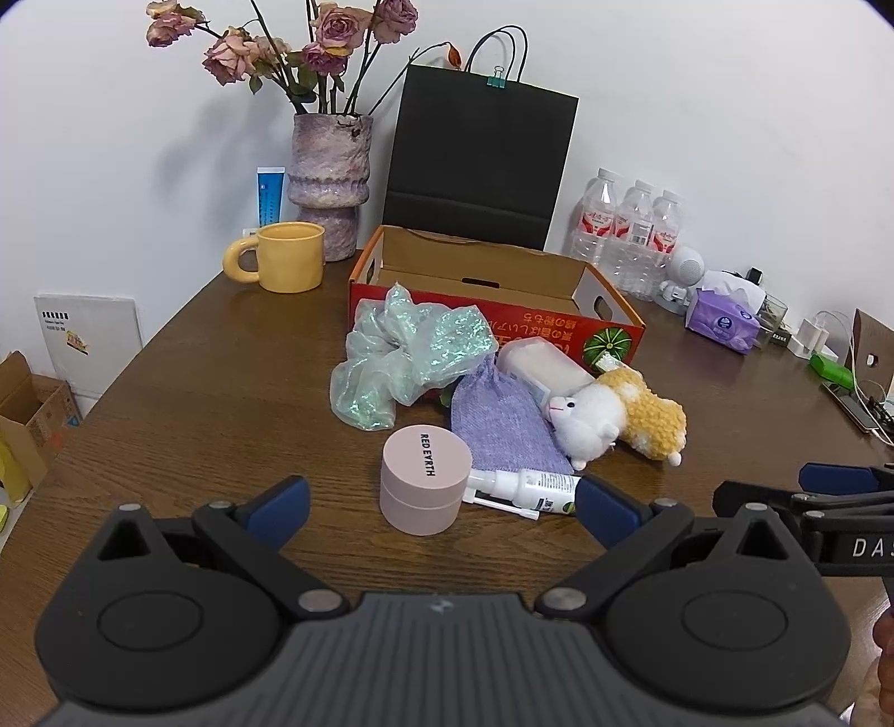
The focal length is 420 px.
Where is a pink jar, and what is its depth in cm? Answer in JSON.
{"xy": [425, 478], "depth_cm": 23.6}
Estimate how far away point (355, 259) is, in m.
0.660
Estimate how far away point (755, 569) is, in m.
0.056
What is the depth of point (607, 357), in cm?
40.8
